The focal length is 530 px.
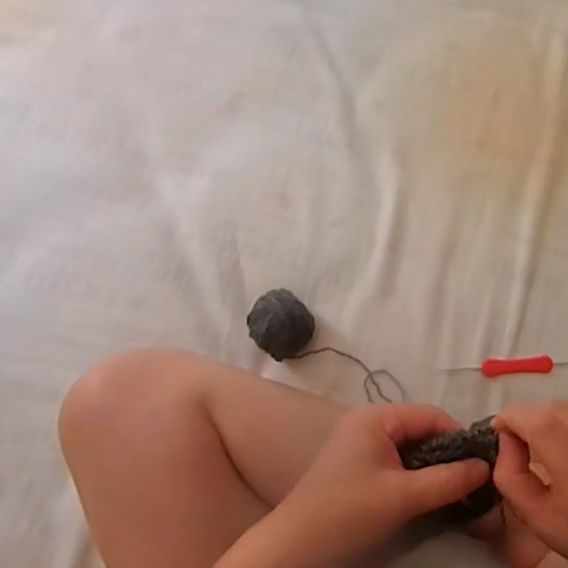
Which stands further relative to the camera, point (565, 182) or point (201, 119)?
point (201, 119)

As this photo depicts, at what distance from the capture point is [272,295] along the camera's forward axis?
19.74 inches

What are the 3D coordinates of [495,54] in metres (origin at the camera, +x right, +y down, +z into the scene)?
(0.222, -0.238, 0.520)

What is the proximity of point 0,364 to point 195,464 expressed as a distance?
26.8cm

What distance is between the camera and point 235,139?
574 millimetres

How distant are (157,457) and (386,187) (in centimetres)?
31.6

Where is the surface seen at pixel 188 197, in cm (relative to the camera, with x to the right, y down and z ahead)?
(-8.9, -8.8, 58.1)

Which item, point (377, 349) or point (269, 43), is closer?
point (377, 349)

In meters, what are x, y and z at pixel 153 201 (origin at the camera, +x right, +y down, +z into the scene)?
(-0.124, -0.083, 0.586)

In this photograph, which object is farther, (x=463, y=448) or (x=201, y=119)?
(x=201, y=119)

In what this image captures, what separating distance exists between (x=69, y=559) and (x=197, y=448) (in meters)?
0.222

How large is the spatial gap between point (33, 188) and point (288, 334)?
313 mm

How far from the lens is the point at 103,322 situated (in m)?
0.568

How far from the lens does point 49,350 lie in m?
0.574

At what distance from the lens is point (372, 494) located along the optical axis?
253 millimetres

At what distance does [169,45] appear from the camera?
60.9 cm

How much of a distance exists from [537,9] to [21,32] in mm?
541

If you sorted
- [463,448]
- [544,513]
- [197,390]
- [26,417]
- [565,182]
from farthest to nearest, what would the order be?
[26,417], [565,182], [197,390], [463,448], [544,513]

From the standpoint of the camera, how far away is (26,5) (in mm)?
635

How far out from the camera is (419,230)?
51.0 centimetres

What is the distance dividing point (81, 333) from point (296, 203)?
24.6 centimetres

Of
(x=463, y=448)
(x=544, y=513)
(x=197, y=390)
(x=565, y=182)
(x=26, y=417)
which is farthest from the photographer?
(x=26, y=417)

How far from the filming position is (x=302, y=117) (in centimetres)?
55.9
